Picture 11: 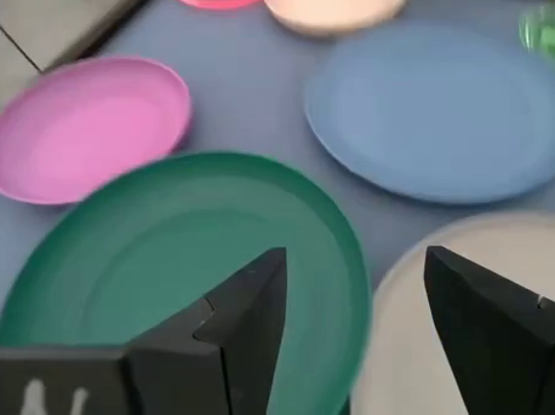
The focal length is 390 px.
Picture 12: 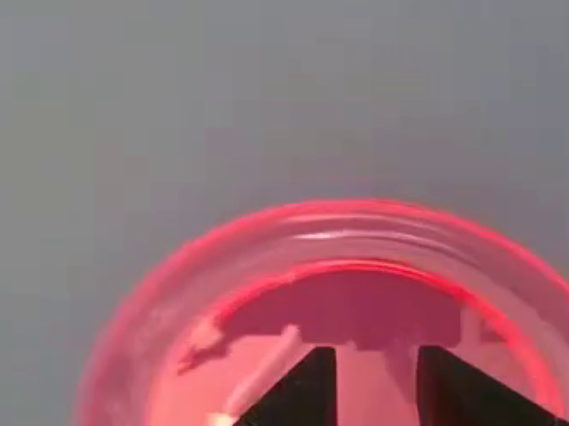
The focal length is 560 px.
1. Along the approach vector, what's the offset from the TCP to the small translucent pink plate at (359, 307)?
about 5.3 centimeters
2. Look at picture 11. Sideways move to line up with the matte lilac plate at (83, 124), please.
left 25.6 centimeters
